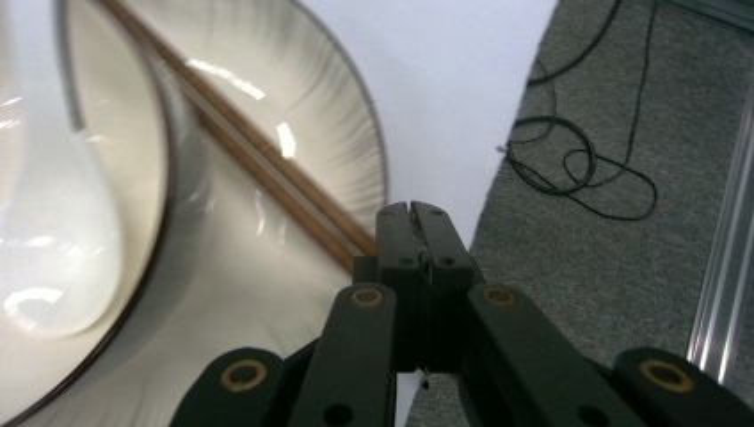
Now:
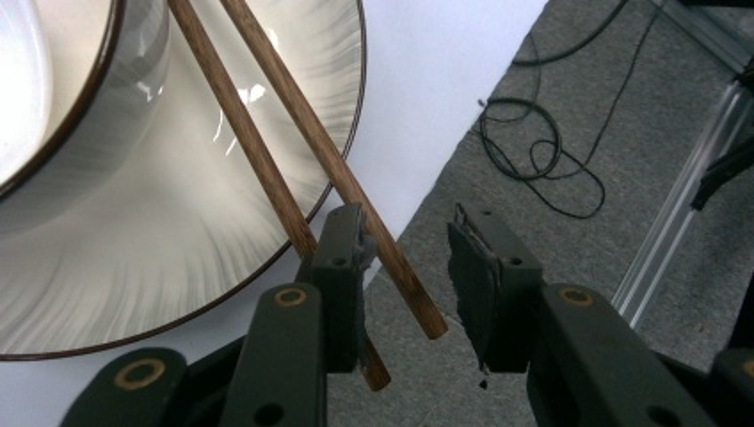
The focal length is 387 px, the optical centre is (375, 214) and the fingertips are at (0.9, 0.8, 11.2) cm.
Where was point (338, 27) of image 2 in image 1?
[351, 120]
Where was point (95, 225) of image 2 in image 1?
[172, 341]
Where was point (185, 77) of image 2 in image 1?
[227, 182]
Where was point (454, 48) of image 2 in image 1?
[462, 106]
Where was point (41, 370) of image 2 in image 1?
out of view
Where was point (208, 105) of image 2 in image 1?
[252, 207]
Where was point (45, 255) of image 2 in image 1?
[129, 389]
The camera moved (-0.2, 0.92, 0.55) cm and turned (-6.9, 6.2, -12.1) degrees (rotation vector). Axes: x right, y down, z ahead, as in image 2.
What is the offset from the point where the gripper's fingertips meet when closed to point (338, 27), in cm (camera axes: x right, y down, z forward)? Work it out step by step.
In image 1: (351, 120)
Lens distortion: small
Without the rotation = (351, 120) rotated by (6.9, -6.2, 12.1) degrees = (333, 60)
Parallax in y = 60 - 27 = 33 px
Pixels from centre = 60 - 214 = -154 px
Depth = (focal length × move down - pixels from centre × move ahead) / parallax = (387 × 0.92 - (-154) × 0.55) / 33 = (356.04 - (-84.7)) / 33 = 440.74 / 33 = 13.4 cm
Right of the camera = (x - centre x) × depth / focal length = (338 - 375) × 13.4 / 387 = -1.3 cm
Down from the camera = (y - centre y) × depth / focal length = (27 - 214) × 13.4 / 387 = -6.5 cm
From the fingertips = (right, down, depth) - fingertips = (-1.3, -6.5, 13.4) - (0.9, 0.8, 11.2) = (-2.2, -7.3, 2.2) cm
Between the fingers? no
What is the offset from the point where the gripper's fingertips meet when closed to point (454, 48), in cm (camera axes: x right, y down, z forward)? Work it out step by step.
In image 1: (462, 106)
Lens distortion: small
Without the rotation = (462, 106) rotated by (6.9, -6.2, 12.1) degrees = (447, 74)
Parallax in y = 74 - 48 = 26 px
Pixels from centre = 74 - 214 = -140 px
Depth = (focal length × move down - pixels from centre × move ahead) / parallax = (387 × 0.92 - (-140) × 0.55) / 26 = (356.04 - (-77)) / 26 = 433.04 / 26 = 16.7 cm
Right of the camera = (x - centre x) × depth / focal length = (454 - 375) × 16.7 / 387 = 3.4 cm
Down from the camera = (y - centre y) × depth / focal length = (48 - 214) × 16.7 / 387 = -7.2 cm
From the fingertips = (right, down, depth) - fingertips = (3.4, -7.2, 16.7) - (0.9, 0.8, 11.2) = (2.5, -8.0, 5.5) cm
Between the fingers? no
